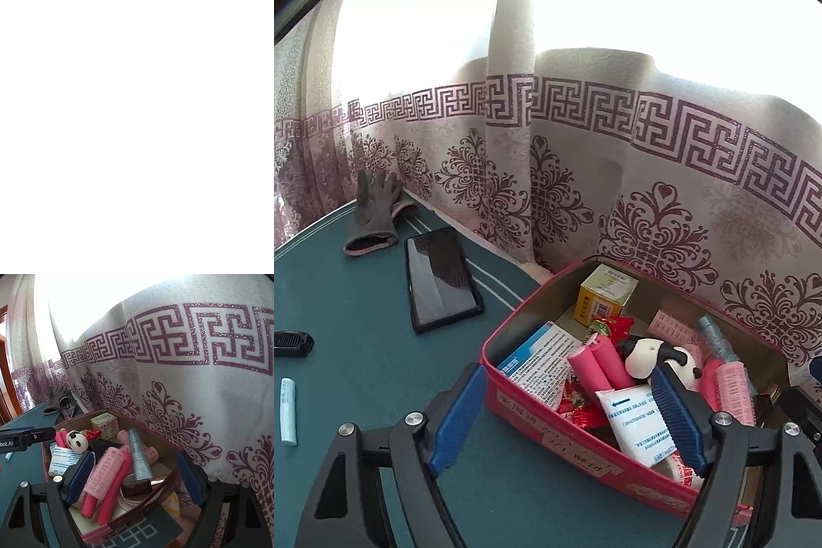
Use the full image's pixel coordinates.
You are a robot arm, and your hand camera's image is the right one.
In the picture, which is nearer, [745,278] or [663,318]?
[745,278]

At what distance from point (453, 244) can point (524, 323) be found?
17.9cm

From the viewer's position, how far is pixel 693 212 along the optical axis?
0.182 metres

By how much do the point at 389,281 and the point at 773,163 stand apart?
1.320 ft

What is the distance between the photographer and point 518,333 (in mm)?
195

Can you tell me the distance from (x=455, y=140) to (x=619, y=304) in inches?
12.44

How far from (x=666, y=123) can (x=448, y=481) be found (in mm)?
303

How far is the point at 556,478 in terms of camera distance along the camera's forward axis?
0.144 meters

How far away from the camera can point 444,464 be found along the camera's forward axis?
0.192ft

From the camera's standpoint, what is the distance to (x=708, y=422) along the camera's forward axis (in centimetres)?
6.2

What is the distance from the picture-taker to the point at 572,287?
25.5 centimetres

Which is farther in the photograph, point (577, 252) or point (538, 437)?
point (577, 252)

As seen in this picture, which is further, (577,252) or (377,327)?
(577,252)

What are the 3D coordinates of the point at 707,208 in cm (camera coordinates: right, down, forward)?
(12.6, -5.6, 17.5)

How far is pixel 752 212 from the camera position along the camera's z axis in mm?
155

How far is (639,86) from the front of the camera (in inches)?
6.33

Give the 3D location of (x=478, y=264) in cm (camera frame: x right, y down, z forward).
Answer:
(-8.5, -1.3, 30.8)
